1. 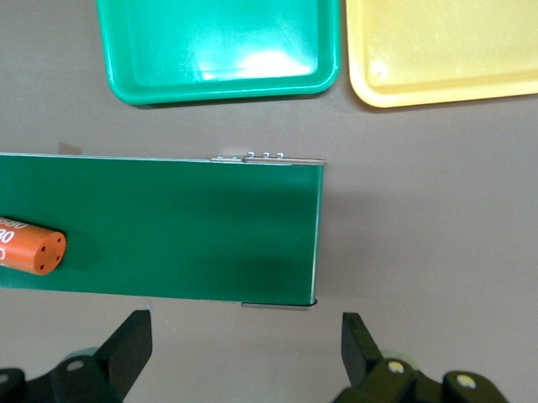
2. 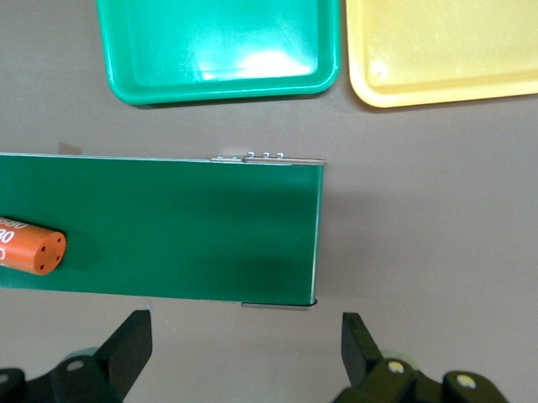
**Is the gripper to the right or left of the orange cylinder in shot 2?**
Right

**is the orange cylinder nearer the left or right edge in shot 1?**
Left

